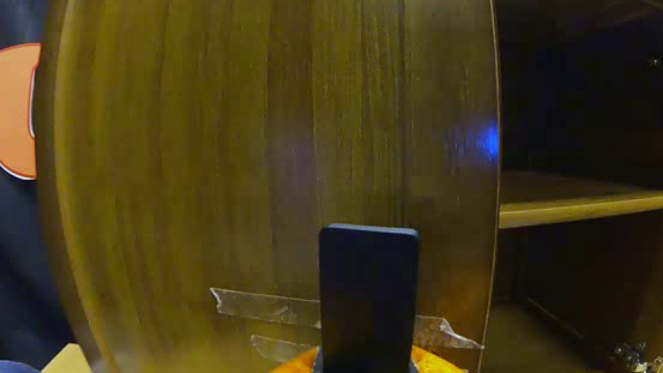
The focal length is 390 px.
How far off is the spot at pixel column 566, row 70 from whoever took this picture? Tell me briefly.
Looks like 42 centimetres.
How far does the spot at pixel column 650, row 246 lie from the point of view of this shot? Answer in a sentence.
That's 29 centimetres.
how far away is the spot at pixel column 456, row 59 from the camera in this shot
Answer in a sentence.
It's about 13 centimetres away.
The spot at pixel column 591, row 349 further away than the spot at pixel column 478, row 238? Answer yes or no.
Yes.
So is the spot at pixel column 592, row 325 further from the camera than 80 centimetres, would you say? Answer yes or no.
No.
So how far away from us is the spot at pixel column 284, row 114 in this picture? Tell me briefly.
15 centimetres from the camera.
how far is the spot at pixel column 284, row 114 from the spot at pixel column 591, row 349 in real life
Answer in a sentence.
It comes to 50 centimetres.
